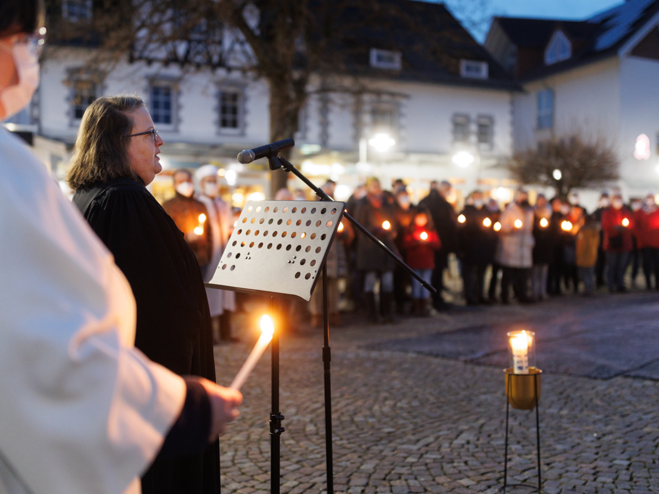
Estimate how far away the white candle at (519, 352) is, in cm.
351.0
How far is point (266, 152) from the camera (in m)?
2.973
